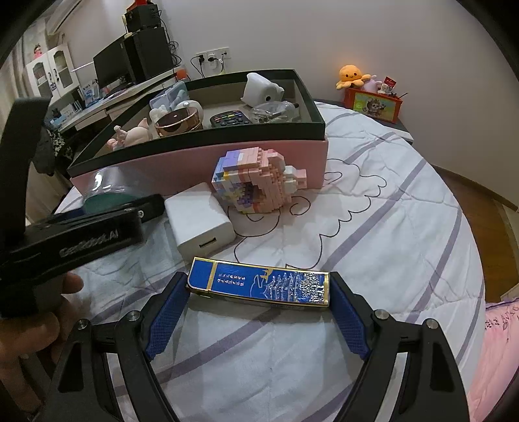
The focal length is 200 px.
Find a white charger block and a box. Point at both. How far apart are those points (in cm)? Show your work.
White charger block: at (202, 227), depth ≈ 12.5 cm
Box: at (377, 106), depth ≈ 81.2 cm
Offset across the image ≈ 95.4 cm
Depth offset = 81.2 - 12.5 = 68.7 cm
Total distance = sqrt(offset across the image^2 + depth offset^2) = sqrt(95.4^2 + 68.7^2) = 117.6 cm
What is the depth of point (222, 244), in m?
0.135
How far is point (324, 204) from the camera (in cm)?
14.7
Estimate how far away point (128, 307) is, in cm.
11.2
